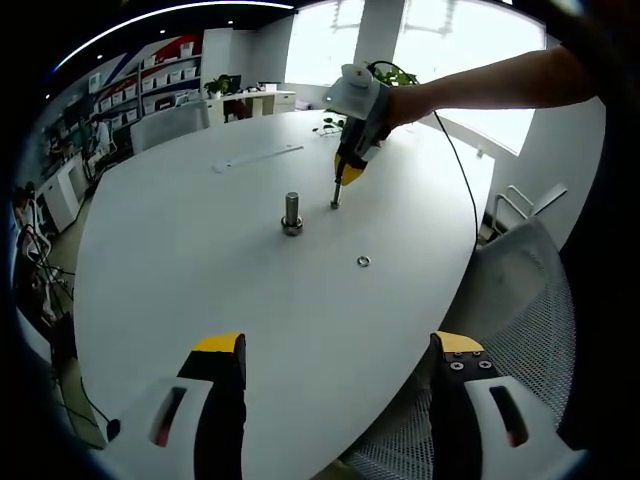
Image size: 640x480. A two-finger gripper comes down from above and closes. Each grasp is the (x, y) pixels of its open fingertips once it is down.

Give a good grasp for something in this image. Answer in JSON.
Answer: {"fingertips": [[281, 213], [302, 212]]}

